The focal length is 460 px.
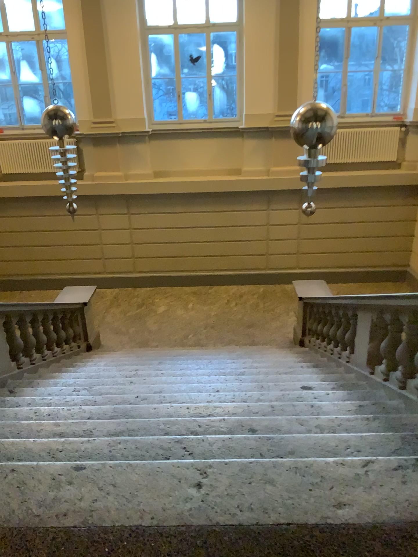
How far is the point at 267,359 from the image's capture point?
4.99 meters

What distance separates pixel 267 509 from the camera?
182 centimetres

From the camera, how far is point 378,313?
3.75 meters

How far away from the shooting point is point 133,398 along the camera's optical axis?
3479mm

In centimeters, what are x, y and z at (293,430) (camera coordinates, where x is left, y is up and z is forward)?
(-47, -87, 254)

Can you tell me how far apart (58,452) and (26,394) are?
5.12ft

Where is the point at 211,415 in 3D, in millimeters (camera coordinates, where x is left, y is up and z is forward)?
(-20, -914, 2941)

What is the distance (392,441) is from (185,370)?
263cm

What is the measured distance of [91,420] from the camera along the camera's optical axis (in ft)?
9.39

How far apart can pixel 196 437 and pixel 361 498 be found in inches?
36.9

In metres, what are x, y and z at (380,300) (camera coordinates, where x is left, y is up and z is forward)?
(-1.31, -0.21, 3.49)

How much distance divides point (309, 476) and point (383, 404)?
1242mm

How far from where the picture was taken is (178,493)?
1.90 metres

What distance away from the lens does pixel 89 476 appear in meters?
2.02

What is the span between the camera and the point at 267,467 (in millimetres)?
2055

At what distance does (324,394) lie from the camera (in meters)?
3.40
